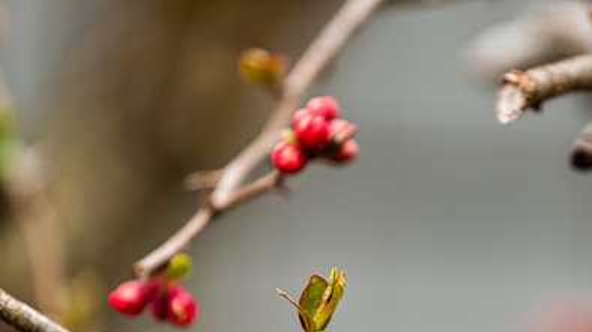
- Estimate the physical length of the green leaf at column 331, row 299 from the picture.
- 0.5 inches
